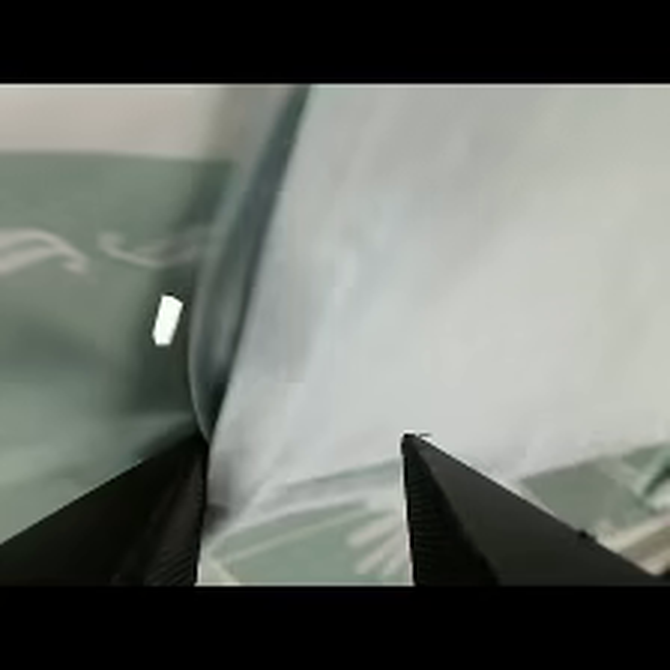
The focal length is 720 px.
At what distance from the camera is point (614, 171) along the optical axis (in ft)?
0.59

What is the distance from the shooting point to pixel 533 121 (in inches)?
6.06

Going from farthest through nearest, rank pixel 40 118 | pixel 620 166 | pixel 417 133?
pixel 620 166 > pixel 417 133 > pixel 40 118

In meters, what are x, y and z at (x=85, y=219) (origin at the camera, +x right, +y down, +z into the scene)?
(-0.036, -0.020, 0.115)

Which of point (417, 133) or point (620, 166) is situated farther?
point (620, 166)

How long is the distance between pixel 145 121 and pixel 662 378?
23.9cm

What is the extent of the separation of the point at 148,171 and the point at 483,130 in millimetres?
72

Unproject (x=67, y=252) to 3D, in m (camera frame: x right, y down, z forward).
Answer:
(-0.040, -0.015, 0.117)

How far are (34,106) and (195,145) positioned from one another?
0.03 m

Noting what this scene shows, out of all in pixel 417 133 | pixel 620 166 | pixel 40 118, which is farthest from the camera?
pixel 620 166

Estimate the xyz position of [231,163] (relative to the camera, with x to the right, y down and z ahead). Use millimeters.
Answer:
(-14, -31, 122)

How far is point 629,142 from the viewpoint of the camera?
176mm

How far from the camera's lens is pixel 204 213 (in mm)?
125

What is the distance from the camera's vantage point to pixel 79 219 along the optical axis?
11.5cm

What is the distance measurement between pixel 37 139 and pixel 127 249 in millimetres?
24

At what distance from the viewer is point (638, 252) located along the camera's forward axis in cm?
21.2

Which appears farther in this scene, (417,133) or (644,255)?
(644,255)

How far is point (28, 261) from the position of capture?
0.376 feet

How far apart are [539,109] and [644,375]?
15.2 cm

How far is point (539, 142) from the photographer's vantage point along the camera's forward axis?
0.16 metres

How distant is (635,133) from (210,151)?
0.11 metres

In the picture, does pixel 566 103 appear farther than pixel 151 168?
Yes

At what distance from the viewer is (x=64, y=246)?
11.6 centimetres
